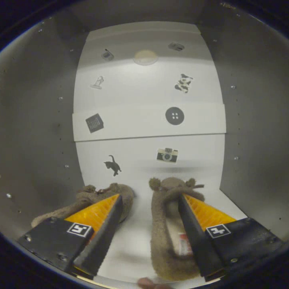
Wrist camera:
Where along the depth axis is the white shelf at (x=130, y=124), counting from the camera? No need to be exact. 248 millimeters.
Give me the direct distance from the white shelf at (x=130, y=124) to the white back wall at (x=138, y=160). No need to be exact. 82 millimeters.
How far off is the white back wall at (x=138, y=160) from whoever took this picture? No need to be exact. 256 millimeters.
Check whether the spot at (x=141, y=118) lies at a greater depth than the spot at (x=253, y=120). Yep.
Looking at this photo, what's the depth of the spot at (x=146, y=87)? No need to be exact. 236 millimeters.
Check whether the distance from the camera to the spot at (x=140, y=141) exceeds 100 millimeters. Yep.
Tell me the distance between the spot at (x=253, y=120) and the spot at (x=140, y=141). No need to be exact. 210 millimeters.
